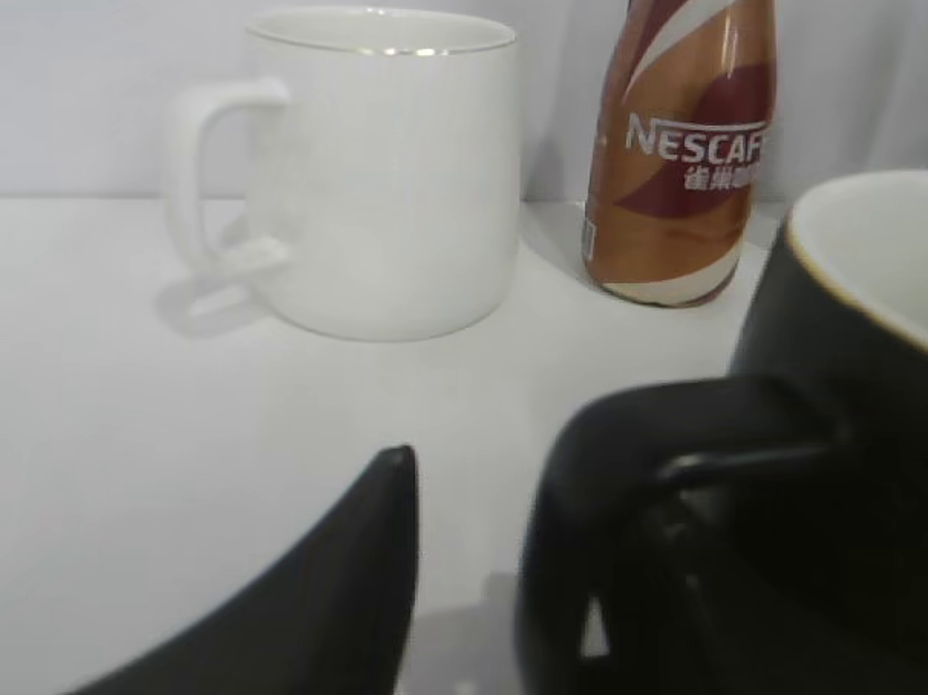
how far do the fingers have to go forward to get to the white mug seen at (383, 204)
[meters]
Approx. 0.107 meters.

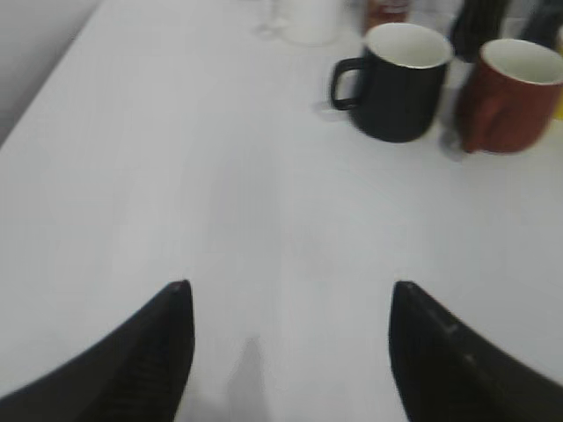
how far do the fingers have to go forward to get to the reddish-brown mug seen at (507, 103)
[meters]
Approx. 0.296 meters.

